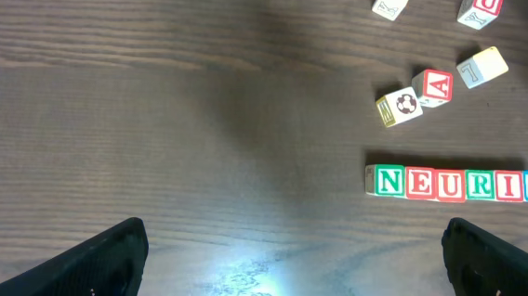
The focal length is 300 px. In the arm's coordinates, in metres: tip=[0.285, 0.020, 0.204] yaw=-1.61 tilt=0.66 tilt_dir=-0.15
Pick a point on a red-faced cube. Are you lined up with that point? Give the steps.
Red-faced cube: at (433, 82)
Going straight down, the gripper lands at: (273, 204)
Gap right in the picture ≈ 0.158 m
Gap up in the picture ≈ 0.122 m
Picture right, in the arm's axes = (cos(yaw), sin(yaw)) = (cos(-1.61), sin(-1.61)) = (-0.039, -0.999)
Picture up, in the arm's axes = (-sin(yaw), cos(yaw)) = (0.999, -0.039)
Move = gap right × picture right + gap up × picture up = 0.158 × (-0.039, -0.999) + 0.122 × (0.999, -0.039) = (0.116, -0.163) m
New position = tip + move = (0.285, 0.020) + (0.116, -0.163) = (0.401, -0.143) m
Distance to move = √(0.116² + (-0.163)²) = 0.200 m
Lined up (within 0.02 m)? 0.200 ≥ 0.02, so no
